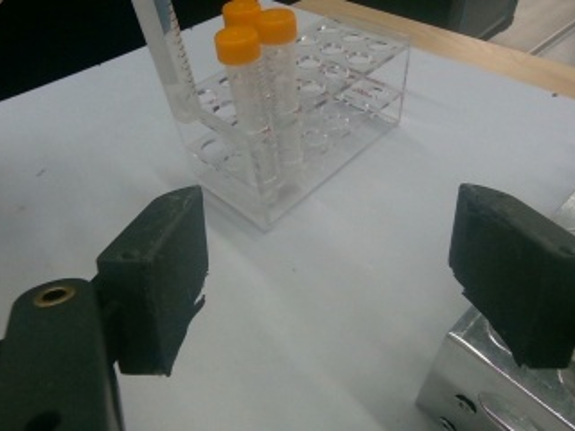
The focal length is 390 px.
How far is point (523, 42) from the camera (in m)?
1.909
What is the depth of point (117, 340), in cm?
7.2
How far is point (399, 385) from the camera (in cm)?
18.8
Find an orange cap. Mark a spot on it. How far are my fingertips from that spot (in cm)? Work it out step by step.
Where the fingertips would meet: at (332, 238), depth ~ 11.2 cm
Orange cap: at (236, 40), depth ~ 17.9 cm
Forward = object depth - fingertip depth = 17.9 - 11.2 = 6.7 cm
Right of the fingertips ~ -3.9 cm
Down from the fingertips ~ -8.7 cm
Distance = sqrt(forward**2 + right**2 + down**2) = sqrt(6.7**2 + (-3.9)**2 + (-8.7)**2) = 11.7 cm
